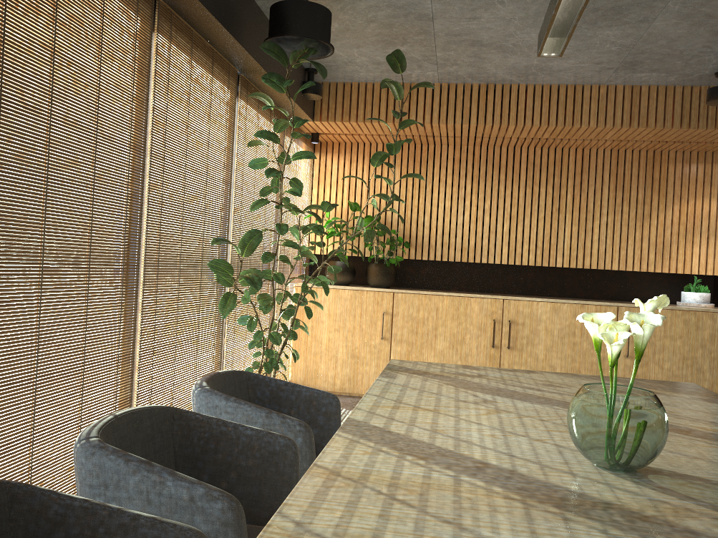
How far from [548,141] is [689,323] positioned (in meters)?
2.50

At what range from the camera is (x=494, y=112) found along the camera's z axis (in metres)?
6.69

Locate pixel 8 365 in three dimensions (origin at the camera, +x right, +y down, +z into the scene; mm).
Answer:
(-1508, 414, 2724)

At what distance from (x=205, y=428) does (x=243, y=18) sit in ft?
10.8

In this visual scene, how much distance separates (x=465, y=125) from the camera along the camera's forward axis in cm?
671

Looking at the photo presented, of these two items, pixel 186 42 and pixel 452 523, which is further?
pixel 186 42

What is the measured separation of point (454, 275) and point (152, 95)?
16.2 ft

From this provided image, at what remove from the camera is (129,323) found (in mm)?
3721

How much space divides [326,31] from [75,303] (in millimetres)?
2574

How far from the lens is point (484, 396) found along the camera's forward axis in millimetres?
2996

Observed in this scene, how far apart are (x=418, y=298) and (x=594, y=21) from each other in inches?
136

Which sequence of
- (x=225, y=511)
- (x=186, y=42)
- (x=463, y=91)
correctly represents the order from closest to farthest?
(x=225, y=511) → (x=186, y=42) → (x=463, y=91)

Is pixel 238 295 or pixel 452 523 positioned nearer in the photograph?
pixel 452 523

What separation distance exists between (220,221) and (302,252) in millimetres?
953

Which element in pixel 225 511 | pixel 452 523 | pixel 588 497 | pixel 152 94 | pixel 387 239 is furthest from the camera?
pixel 387 239

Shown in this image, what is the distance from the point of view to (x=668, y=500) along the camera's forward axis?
5.59 ft

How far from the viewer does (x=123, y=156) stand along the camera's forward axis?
3.56m

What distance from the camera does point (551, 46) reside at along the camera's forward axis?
379 centimetres

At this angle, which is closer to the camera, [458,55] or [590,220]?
[458,55]

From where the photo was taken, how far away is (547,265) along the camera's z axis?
763cm

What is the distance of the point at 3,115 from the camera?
103 inches

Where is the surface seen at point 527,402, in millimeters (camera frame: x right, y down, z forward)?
(775, 613, 2917)

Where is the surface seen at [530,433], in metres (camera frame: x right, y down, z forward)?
(0.63, 0.61, 2.35)
